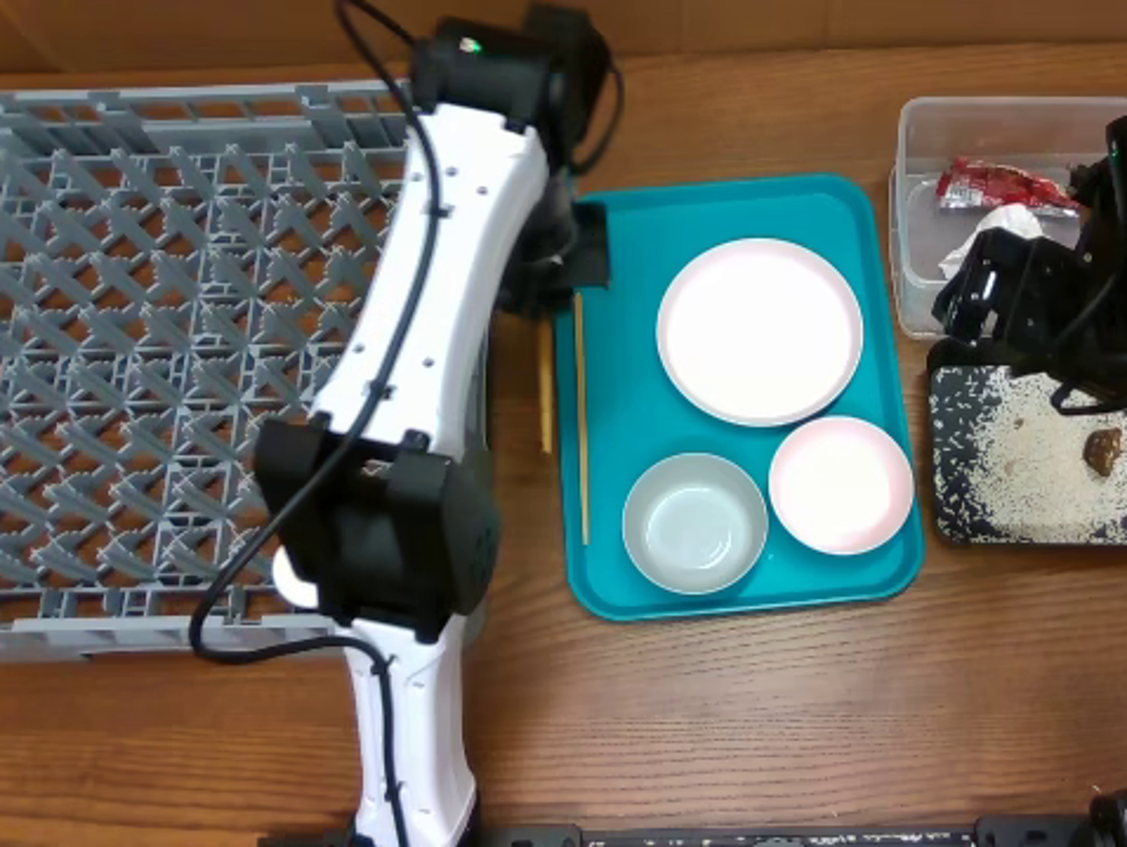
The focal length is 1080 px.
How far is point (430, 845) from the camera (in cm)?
66.0
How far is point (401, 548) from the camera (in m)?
0.511
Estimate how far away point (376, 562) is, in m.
0.537
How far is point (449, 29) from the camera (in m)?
0.555
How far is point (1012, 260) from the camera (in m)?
0.630
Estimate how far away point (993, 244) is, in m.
0.626
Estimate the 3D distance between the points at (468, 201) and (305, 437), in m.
0.138
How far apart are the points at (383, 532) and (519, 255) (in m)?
0.218
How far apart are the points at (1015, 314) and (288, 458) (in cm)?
39.0
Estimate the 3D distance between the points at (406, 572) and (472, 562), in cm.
3.6
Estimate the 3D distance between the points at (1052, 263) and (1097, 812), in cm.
37.3
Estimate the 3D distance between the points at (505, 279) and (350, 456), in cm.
21.2
